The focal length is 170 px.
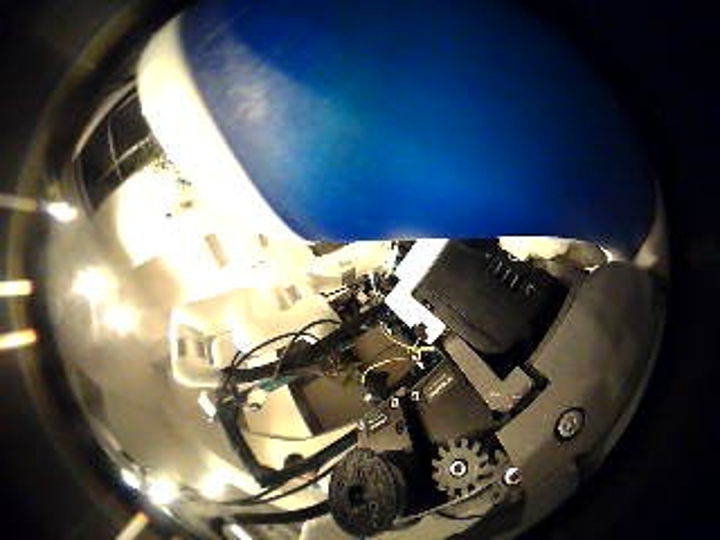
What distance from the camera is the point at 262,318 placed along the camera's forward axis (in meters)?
0.27

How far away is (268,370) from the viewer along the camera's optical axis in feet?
0.80

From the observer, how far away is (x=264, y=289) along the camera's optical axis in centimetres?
32.7

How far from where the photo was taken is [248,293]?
1.008ft

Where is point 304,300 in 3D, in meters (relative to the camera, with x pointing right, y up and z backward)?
(-0.112, -0.068, -0.328)

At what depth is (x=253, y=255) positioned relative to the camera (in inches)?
104.92

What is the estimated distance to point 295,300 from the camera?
1.058 feet

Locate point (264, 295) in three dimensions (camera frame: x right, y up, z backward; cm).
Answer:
(-19.4, -6.0, -31.2)

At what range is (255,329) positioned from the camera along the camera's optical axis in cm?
25.6

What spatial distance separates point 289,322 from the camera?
0.29m

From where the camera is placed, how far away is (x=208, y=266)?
2.17 metres
